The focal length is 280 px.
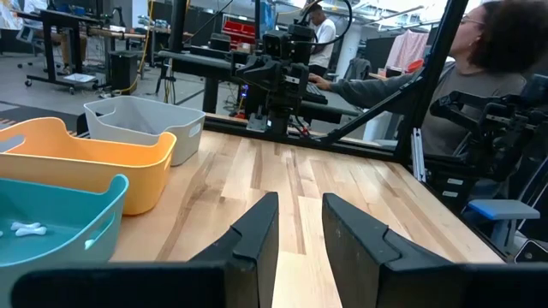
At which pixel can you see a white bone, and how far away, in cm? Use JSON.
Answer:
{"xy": [27, 231], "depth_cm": 29.5}

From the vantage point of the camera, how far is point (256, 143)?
2.365ft

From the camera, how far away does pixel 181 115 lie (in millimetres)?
604

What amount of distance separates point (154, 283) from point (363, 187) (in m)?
0.584

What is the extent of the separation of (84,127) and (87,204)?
353mm

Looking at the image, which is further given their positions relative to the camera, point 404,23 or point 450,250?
point 404,23

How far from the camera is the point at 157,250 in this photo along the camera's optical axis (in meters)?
0.317

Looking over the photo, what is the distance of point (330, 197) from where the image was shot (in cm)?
10.2

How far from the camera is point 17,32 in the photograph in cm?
408.8

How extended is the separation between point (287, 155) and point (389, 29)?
4473 millimetres

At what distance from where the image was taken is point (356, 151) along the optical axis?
2.534ft

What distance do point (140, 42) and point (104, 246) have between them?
196.06 inches

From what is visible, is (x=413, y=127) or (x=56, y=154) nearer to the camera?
(x=56, y=154)

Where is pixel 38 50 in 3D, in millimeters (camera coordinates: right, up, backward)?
(-3672, 1653, -4250)

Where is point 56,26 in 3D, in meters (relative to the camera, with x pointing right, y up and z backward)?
(-2.863, 1.701, -3.571)

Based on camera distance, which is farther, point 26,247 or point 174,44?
point 174,44

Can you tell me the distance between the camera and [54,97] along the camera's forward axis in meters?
3.348

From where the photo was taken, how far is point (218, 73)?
1.050 metres
